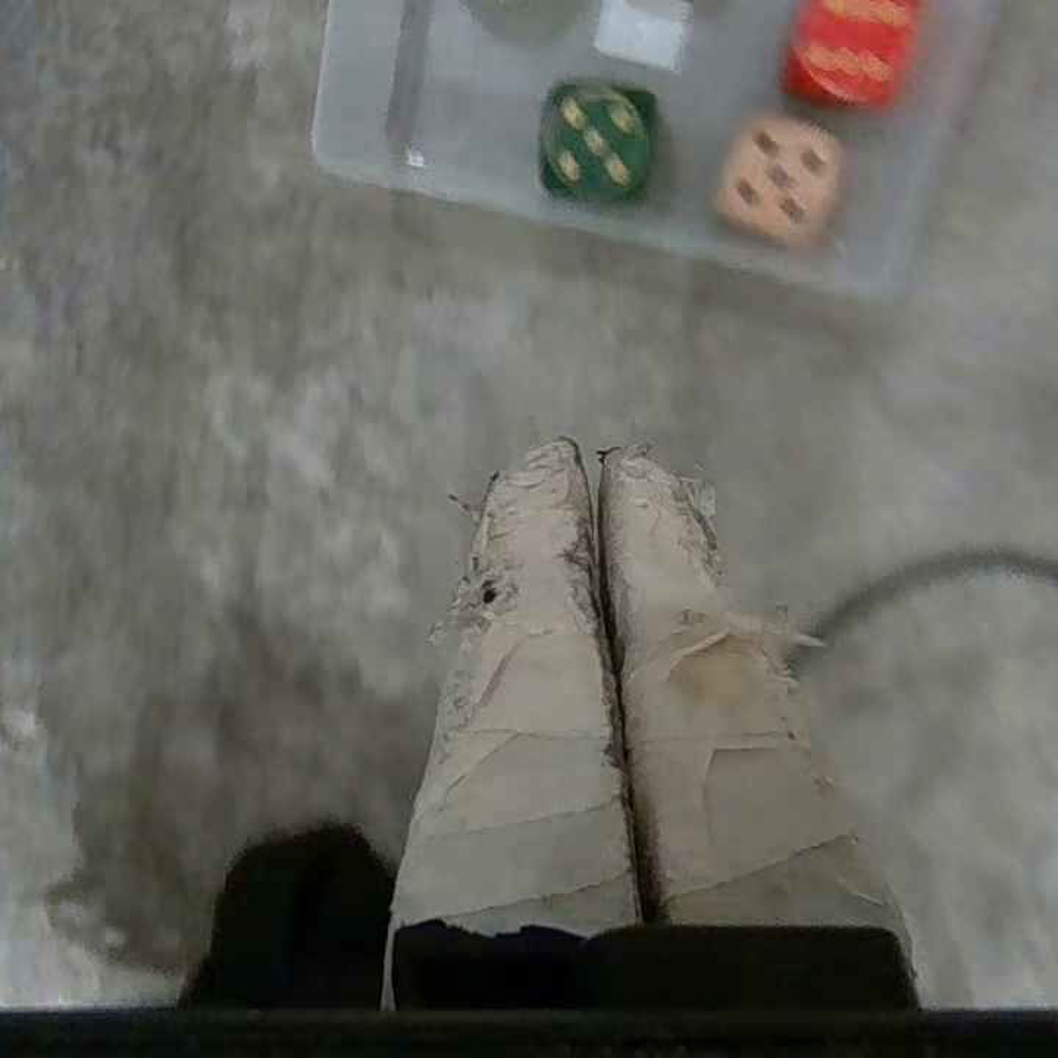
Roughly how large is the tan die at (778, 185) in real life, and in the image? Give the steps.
True span: about 5.0 cm
Edge pixels: (761, 232), (803, 121)
Apparent span = sqrt((803 - 761)^2 + (232 - 121)^2) = 119 px
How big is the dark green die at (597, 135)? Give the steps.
True span: about 5.1 cm
Edge pixels: (592, 202), (602, 82)
Apparent span = sqrt((602 - 592)^2 + (202 - 82)^2) = 120 px
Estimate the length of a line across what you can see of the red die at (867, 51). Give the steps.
True span: about 5.0 cm
Edge pixels: (789, 48), (910, 54)
Apparent span = sqrt((910 - 789)^2 + (54 - 48)^2) = 121 px
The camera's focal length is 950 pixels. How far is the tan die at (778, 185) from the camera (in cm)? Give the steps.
Distance from the camera = focal length * true span / apparent span = 950 * 5.0 / 119 = 39.9 cm
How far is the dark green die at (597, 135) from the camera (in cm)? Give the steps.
Distance from the camera = focal length * true span / apparent span = 950 * 5.1 / 120 = 40.4 cm
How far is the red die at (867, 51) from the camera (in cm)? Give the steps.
Distance from the camera = focal length * true span / apparent span = 950 * 5.0 / 121 = 39.3 cm
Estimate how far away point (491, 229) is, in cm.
50.1
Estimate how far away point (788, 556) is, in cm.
53.3
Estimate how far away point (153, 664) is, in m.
0.635
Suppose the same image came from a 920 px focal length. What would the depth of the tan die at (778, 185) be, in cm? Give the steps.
Distance from the camera = focal length * true span / apparent span = 920 * 5.0 / 119 = 38.7 cm
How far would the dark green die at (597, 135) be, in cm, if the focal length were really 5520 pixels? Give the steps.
Distance from the camera = focal length * true span / apparent span = 5520 * 5.1 / 120 = 234.6 cm
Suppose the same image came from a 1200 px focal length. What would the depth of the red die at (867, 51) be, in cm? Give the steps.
Distance from the camera = focal length * true span / apparent span = 1200 * 5.0 / 121 = 49.6 cm
